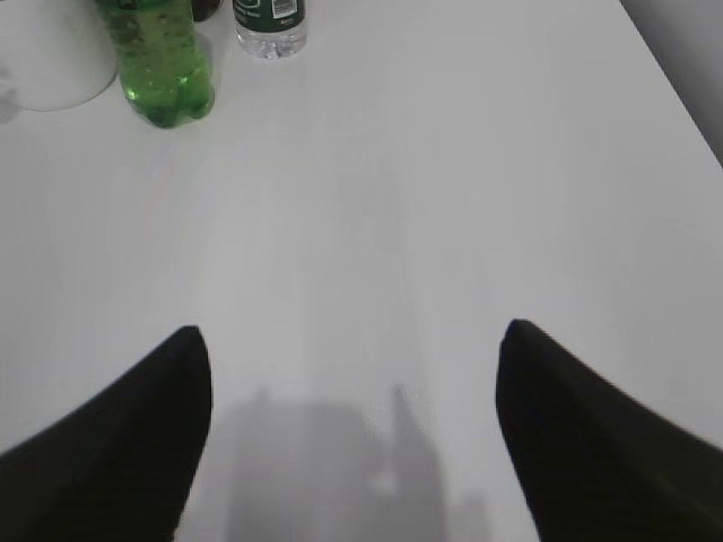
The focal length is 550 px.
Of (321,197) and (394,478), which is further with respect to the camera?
(321,197)

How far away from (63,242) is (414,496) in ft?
0.78

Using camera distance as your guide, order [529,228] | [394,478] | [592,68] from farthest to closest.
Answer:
[592,68]
[529,228]
[394,478]

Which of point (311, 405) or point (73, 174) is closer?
point (311, 405)

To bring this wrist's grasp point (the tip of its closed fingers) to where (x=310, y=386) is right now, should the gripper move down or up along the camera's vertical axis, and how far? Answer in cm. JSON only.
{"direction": "down", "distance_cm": 4.2}

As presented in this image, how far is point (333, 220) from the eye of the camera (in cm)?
33.5

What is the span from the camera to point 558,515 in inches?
3.64

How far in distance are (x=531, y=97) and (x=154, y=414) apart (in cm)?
37.4

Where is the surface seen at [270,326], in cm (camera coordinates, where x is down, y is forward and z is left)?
(4.1, 29.4, 5.0)

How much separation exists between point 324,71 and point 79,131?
0.573 ft

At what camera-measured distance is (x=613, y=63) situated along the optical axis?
0.42 meters

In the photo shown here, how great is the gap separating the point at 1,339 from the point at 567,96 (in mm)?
386

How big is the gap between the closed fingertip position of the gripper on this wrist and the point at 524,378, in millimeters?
36

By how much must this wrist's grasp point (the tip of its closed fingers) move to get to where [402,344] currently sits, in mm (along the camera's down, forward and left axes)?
(24, 168, -21)

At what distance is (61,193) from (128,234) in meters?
0.06

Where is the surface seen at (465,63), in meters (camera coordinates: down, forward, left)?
(-0.142, 0.423, -0.077)

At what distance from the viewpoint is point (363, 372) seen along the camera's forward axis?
0.28 meters

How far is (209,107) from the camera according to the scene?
15.20 inches

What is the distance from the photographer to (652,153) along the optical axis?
1.222 ft

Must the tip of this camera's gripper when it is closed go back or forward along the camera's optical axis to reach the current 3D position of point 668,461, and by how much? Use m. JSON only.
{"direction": "back", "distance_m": 0.051}

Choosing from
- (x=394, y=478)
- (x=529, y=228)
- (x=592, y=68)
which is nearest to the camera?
(x=394, y=478)

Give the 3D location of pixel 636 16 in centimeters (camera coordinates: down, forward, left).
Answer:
(-22.1, 52.6, -25.6)

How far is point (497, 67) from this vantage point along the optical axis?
1.381 feet

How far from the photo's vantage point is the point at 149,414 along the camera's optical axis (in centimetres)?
8.9

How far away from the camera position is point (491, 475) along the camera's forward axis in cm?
25.3

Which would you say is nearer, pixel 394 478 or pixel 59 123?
pixel 394 478

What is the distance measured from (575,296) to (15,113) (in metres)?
0.38
